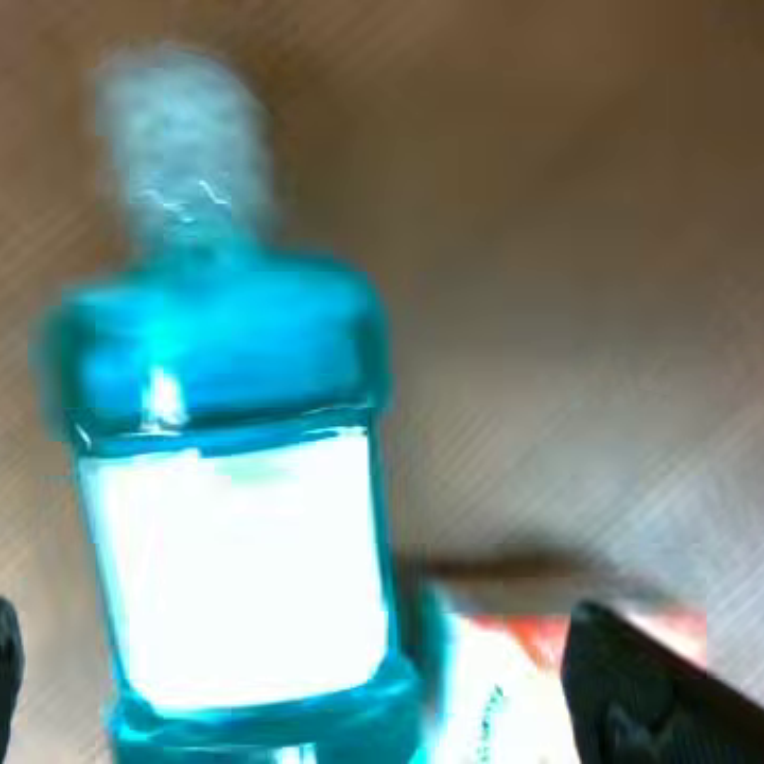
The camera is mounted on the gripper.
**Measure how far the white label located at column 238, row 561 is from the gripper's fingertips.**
about 54mm

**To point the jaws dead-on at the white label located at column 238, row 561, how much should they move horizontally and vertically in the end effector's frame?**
left 12mm, down 25mm

